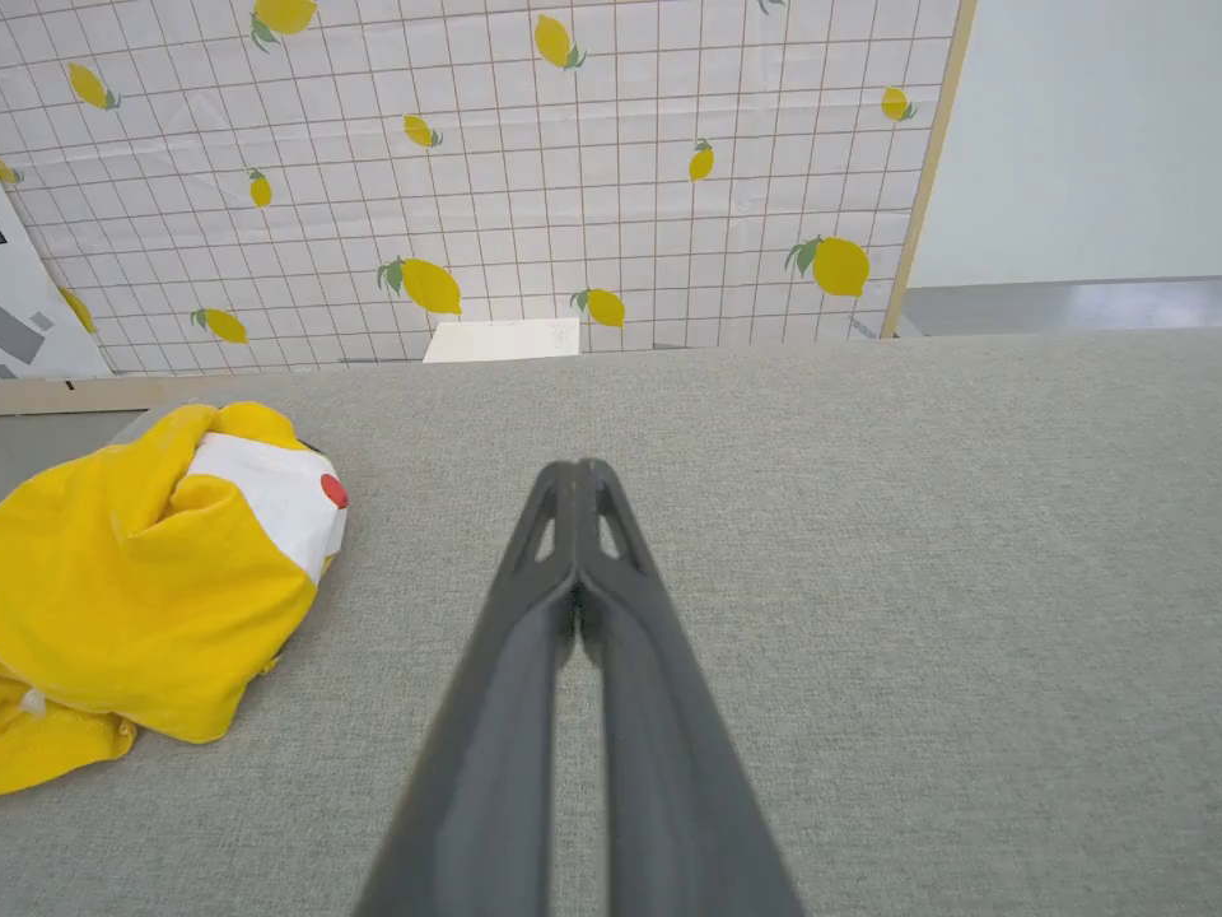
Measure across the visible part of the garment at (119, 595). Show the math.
True size ≈ 11.4 cm
Endpoints: (84, 456), (154, 731)
Size in pixels = √((154 − 84)² + (731 − 456)²) = 284 px
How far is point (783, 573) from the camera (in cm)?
26.0
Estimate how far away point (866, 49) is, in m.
0.710
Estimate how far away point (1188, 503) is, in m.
0.271
